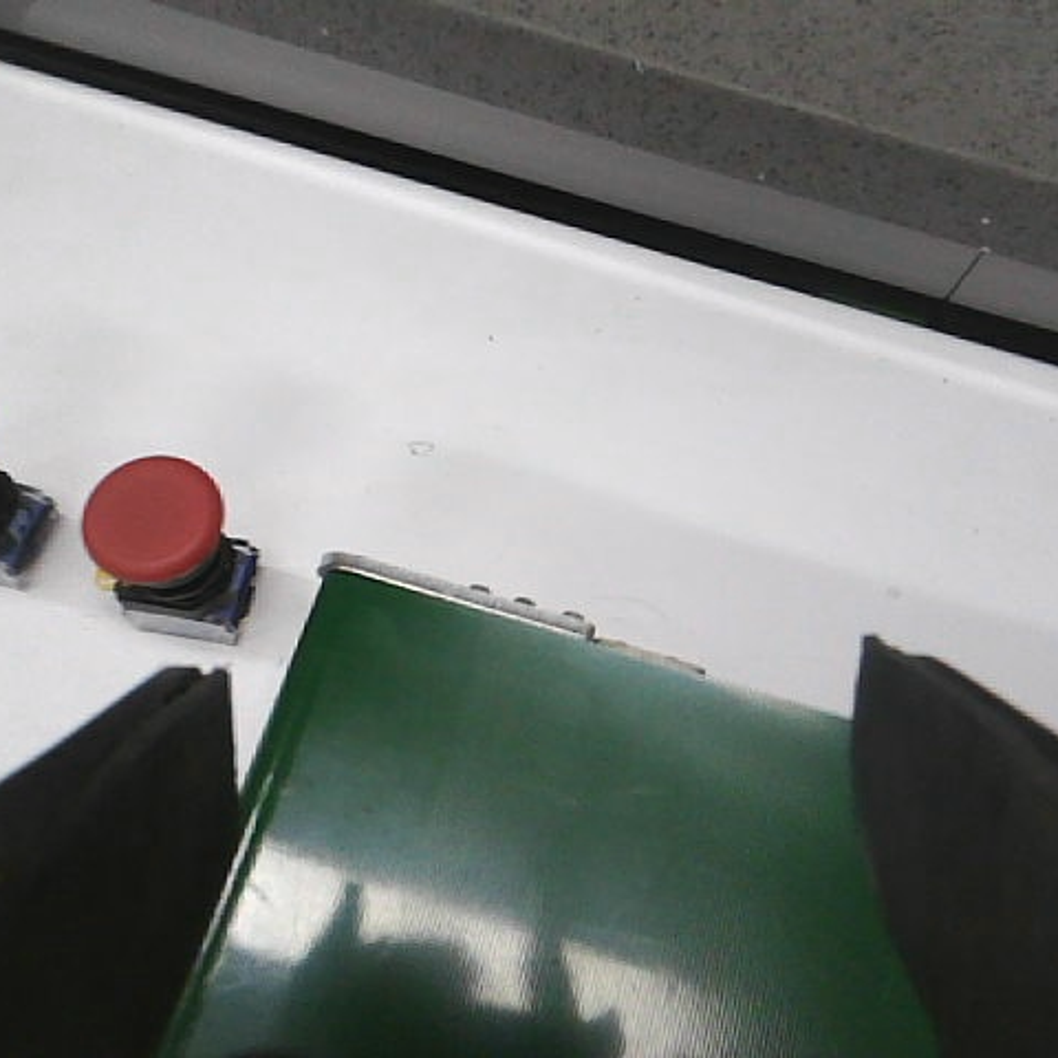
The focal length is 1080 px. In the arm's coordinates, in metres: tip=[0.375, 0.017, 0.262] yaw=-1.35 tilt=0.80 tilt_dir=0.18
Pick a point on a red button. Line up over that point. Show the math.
Red button: pixel (153, 516)
Where the gripper would land: (482, 909)
Gap right in the image ≈ -0.097 m
Gap up in the image ≈ 0.099 m
Image right, in the arm's axes = (cos(yaw), sin(yaw)) = (cos(-1.35), sin(-1.35)) = (0.219, -0.976)
Image up, in the arm's axes = (-sin(yaw), cos(yaw)) = (0.976, 0.219)
Move = gap right * image right + gap up * image up = -0.097 * (0.219, -0.976) + 0.099 * (0.976, 0.219) = (0.075, 0.116) m
Goal = tip + move = (0.375, 0.017) + (0.075, 0.116) = (0.450, 0.133) m
Length of the move = sqrt(0.075^2 + 0.116^2) = 0.138 m
Lined up before moving (within 0.02 m)? 0.138 >= 0.02, so no
